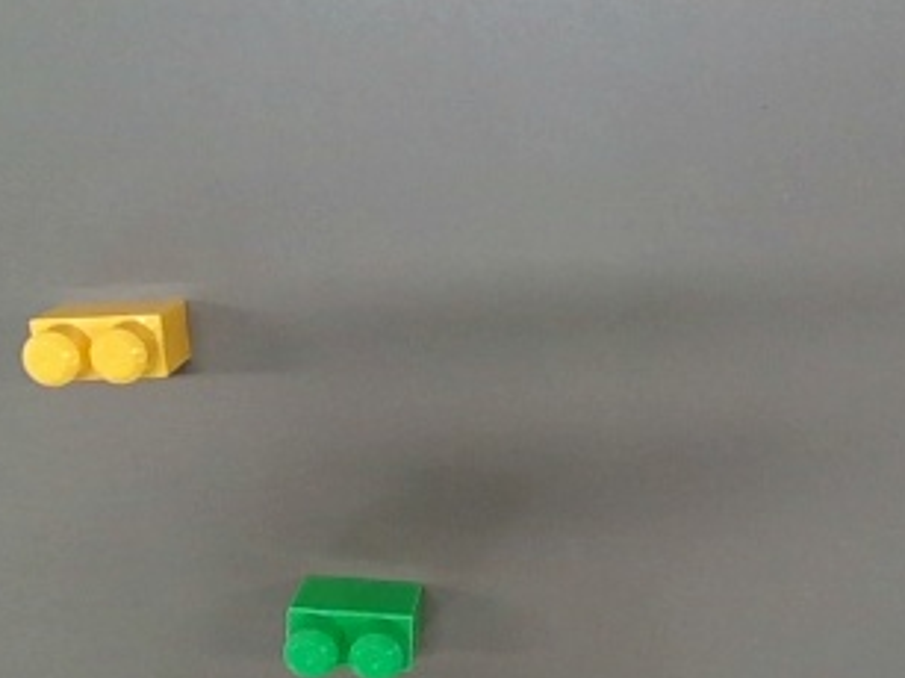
Q1. Could you tell me the width of the yellow block at pixel (78, 343)? Use mm. Answer in a sentence.
A1. The yellow block at pixel (78, 343) is roughly 36 mm across.

Q2. At what distance from the camera does the yellow block at pixel (78, 343) appear? Use mm. Answer in a sentence.
A2. Judging by eye, the yellow block at pixel (78, 343) is 525 mm from the camera.

Q3. How big is the yellow block at pixel (78, 343) along its longest side? Use mm. Answer in a sentence.
A3. A ruler laid along the yellow block at pixel (78, 343) would read about 71 mm.

